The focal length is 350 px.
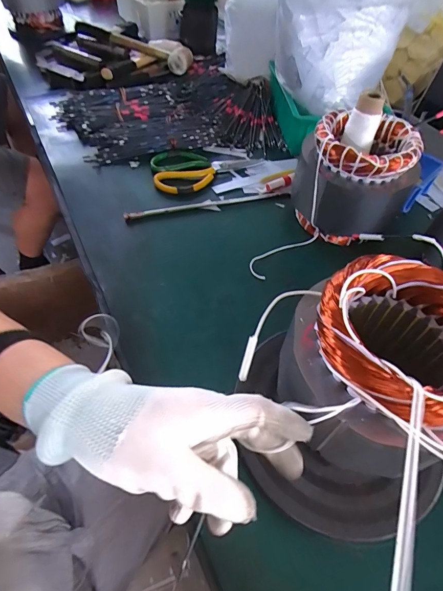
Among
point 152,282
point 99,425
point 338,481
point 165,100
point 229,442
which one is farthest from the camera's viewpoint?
point 165,100

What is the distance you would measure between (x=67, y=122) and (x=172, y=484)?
2.255 feet

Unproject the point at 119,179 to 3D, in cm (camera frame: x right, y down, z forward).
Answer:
(-16.8, -19.2, 57.7)

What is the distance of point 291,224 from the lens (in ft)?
1.74

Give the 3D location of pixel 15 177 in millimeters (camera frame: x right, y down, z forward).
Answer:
(-551, -315, 939)

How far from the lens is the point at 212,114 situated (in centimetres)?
66.6

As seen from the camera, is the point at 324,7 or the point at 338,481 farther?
the point at 324,7

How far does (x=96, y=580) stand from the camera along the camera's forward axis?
439 millimetres

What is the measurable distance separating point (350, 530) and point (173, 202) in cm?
45.9

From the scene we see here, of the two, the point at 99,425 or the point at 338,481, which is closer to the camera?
the point at 99,425

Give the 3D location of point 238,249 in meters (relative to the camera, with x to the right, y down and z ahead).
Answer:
(0.023, -0.064, 0.490)

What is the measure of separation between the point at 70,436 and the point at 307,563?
20.7cm

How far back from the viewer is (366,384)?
0.733 ft

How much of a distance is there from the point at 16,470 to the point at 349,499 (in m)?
0.33

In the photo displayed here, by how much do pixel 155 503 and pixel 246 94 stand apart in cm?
75.8

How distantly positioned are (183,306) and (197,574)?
0.81 m

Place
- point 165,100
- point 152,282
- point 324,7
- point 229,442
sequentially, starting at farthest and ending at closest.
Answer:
point 165,100 > point 324,7 > point 152,282 > point 229,442

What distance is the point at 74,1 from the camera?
1.07 m

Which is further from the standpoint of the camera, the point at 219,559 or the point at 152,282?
the point at 152,282

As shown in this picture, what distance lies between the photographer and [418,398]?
0.20 metres

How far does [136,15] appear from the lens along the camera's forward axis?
985 mm

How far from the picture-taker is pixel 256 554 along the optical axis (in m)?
0.28

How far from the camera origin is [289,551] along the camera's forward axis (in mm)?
278
